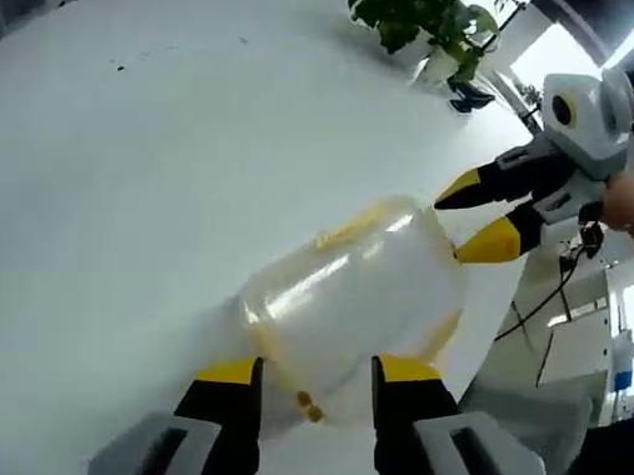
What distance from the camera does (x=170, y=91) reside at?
250 mm

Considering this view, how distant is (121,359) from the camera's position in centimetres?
14.3

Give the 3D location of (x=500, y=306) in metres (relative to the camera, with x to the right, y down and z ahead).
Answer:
(0.285, 0.110, 0.331)

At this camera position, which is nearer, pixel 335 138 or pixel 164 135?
pixel 164 135

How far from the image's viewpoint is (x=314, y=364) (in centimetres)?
20.1

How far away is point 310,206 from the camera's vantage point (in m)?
0.262

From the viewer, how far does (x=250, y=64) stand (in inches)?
12.63

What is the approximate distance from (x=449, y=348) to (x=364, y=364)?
12.2cm

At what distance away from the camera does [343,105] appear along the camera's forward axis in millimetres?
355

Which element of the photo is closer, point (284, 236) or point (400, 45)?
point (284, 236)

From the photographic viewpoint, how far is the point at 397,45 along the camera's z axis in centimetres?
47.7

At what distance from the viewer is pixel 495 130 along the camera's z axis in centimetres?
65.3

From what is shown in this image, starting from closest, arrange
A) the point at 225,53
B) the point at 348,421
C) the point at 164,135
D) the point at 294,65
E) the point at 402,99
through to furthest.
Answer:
1. the point at 348,421
2. the point at 164,135
3. the point at 225,53
4. the point at 294,65
5. the point at 402,99

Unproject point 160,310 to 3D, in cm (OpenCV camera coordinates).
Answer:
(-12.0, 5.6, 17.2)

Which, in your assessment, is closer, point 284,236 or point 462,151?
point 284,236

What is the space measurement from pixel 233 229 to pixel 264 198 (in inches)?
1.75

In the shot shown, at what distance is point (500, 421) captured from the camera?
0.195 meters

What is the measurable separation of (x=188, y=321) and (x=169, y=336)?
0.020 metres

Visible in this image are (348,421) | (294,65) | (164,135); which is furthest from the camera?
(294,65)

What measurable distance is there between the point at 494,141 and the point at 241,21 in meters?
0.707

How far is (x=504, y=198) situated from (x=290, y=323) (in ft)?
0.698

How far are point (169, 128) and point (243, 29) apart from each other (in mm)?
294

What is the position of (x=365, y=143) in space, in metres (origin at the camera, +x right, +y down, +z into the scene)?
(0.065, -0.127, 0.338)
